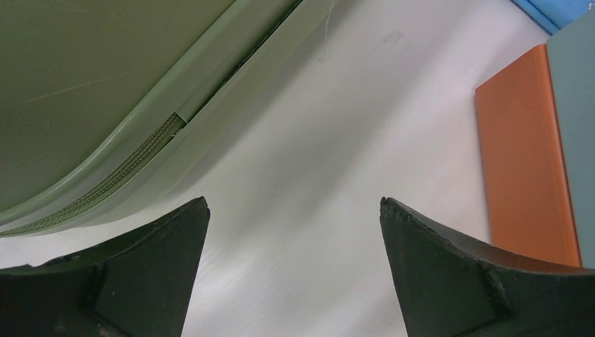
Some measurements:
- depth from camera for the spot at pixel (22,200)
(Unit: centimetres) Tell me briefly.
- Looks like 10.8 cm.
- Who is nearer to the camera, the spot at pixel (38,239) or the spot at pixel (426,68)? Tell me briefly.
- The spot at pixel (38,239) is the nearer one.
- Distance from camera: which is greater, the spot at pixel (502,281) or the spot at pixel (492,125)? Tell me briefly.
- the spot at pixel (492,125)
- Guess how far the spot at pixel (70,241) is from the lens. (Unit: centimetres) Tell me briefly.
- The camera is 23.4 cm from the spot at pixel (70,241).
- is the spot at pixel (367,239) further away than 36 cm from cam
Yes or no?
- no
